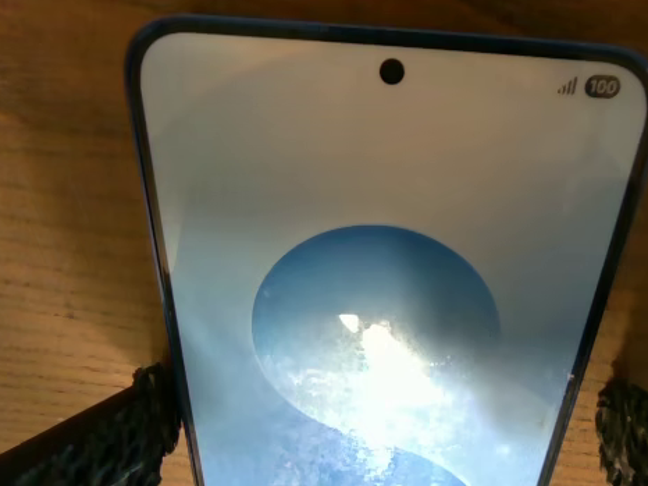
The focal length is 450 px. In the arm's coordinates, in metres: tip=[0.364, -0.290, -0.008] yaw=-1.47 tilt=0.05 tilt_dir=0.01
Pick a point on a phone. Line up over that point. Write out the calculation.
Phone: at (392, 171)
Going straight down, the gripper lands at: (383, 410)
Error right in the picture ≈ 0.001 m
Error up in the picture ≈ 0.053 m
Picture right, in the arm's axes = (cos(yaw), sin(yaw)) = (cos(-1.47), sin(-1.47)) = (0.101, -0.995)
Picture up, in the arm's axes = (-sin(yaw), cos(yaw)) = (0.995, 0.101)
Move = error right · picture right + error up · picture up = 0.001 · (0.101, -0.995) + 0.053 · (0.995, 0.101) = (0.053, 0.004) m
New position = tip + move = (0.364, -0.290) + (0.053, 0.004) = (0.417, -0.286) m
Distance to move = √(0.053² + 0.004²) = 0.053 m
Lined up before the move (within 0.02 m)? 0.053 ≥ 0.02, so no
